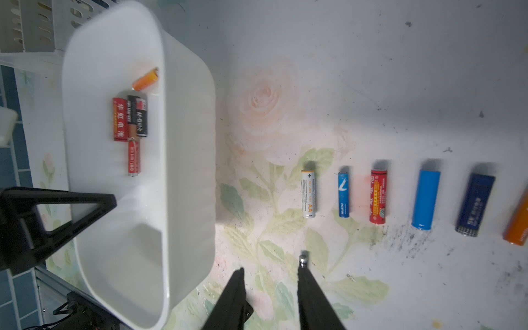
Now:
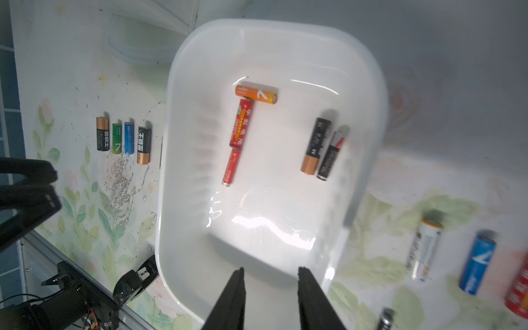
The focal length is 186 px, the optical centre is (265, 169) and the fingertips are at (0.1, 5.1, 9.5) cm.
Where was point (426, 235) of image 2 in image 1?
[303, 180]
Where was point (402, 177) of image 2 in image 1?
[284, 143]
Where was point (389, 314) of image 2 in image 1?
[305, 255]
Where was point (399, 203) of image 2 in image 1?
[288, 162]
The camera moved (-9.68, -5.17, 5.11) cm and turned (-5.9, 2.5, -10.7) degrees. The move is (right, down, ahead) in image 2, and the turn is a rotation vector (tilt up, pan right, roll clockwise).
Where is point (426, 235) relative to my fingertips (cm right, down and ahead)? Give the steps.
Same point in image 1: (303, 180)
Lens distortion: small
Corrected for the turn = (303, 180) rotated by (5.9, -2.5, 10.7) degrees = (294, 167)
Parallax in x = 294 - 426 = -132 px
Pixels from centre = 294 - 265 = 29 px
Depth = (focal length * move right - pixels from centre * move ahead) / parallax = (186 * (-9.68) - 29 * 5.11) / (-132) = (-1800.48 - 148.19) / (-132) = -1948.67 / (-132) = 14.8 cm
Right of the camera ≈ 12.9 cm
Down from the camera ≈ 4.9 cm
From the fingertips = (right, down, depth) - fingertips = (12.9, 4.9, 14.8) - (0.1, 5.1, 9.5) = (12.8, -0.2, 5.3) cm
Between the fingers? no
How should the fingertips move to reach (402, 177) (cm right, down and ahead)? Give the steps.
Same point in image 1: (284, 143)
Lens distortion: small
Corrected for the turn = (284, 143) rotated by (5.9, -2.5, 10.7) degrees = (283, 127)
Parallax in x = 283 - 402 = -119 px
Pixels from centre = 283 - 265 = 18 px
Depth = (focal length * move right - pixels from centre * move ahead) / parallax = (186 * (-9.68) - 18 * 5.11) / (-119) = (-1800.48 - 91.98) / (-119) = -1892.46 / (-119) = 15.9 cm
Right of the camera = (x - centre x) * depth / focal length = (402 - 265) * 15.9 / 186 = 11.7 cm
Down from the camera = (y - centre y) * depth / focal length = (177 - 169) * 15.9 / 186 = 0.7 cm
From the fingertips = (right, down, depth) - fingertips = (11.7, 0.7, 15.9) - (0.1, 5.1, 9.5) = (11.6, -4.4, 6.4) cm
Between the fingers? no
